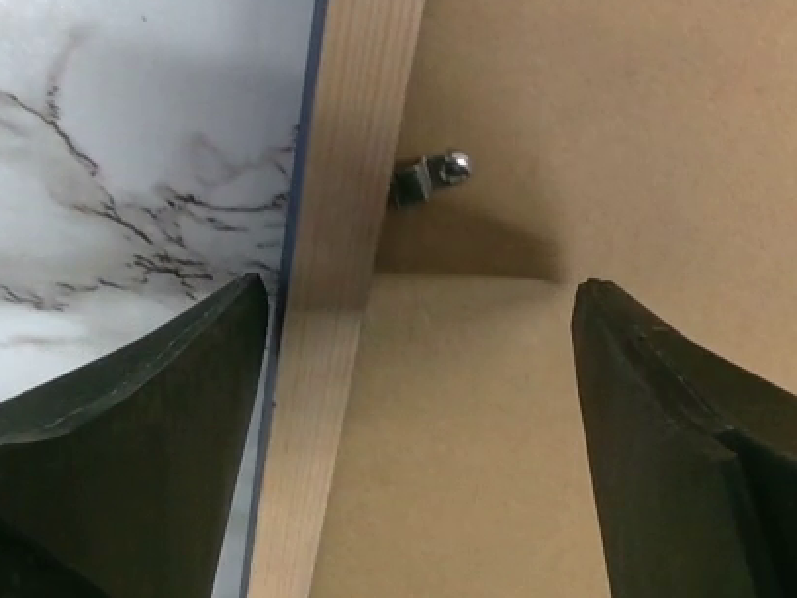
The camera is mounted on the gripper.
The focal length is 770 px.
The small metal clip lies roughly 1.0 in from the fingertips.
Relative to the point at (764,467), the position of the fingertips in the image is higher.
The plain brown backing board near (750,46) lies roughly 3.1 in from the fingertips.
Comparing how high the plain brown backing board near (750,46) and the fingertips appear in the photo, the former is higher.
